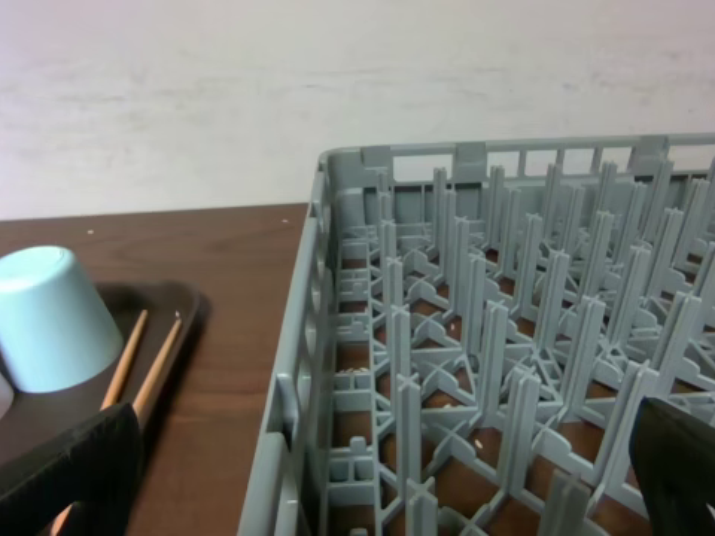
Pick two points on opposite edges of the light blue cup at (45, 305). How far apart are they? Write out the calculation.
Real size ≈ 9.8 cm
Edge pixels: (23, 250), (76, 382)
Size in the image = √((76 - 23)² + (382 - 250)²) = 142 px
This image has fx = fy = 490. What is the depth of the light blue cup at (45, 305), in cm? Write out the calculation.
Distance = focal length × real size / size in the image = 490 × 9.8 / 142 = 33.8 cm
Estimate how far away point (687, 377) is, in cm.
31.9
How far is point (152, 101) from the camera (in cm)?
53.3
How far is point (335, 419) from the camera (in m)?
0.305
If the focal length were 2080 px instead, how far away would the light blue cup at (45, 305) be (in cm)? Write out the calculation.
Distance = focal length × real size / size in the image = 2080 × 9.8 / 142 = 143.5 cm
